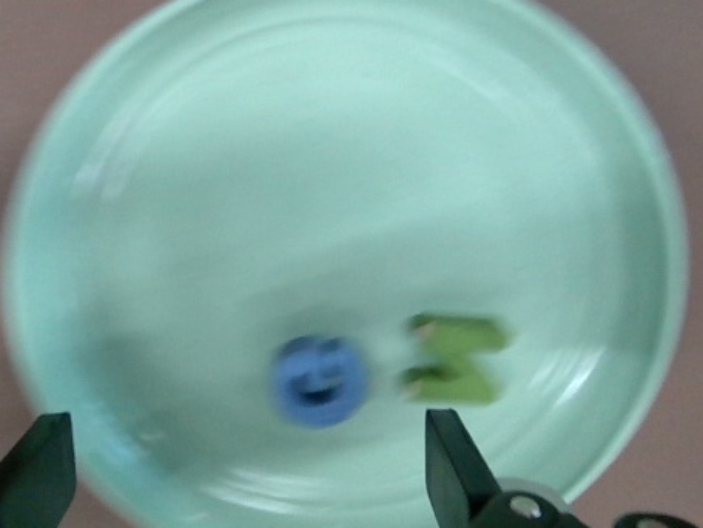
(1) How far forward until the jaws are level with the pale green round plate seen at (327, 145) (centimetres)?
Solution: 3.0
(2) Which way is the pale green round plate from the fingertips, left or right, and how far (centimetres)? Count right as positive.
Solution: 2.3
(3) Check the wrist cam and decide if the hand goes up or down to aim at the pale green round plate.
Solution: up
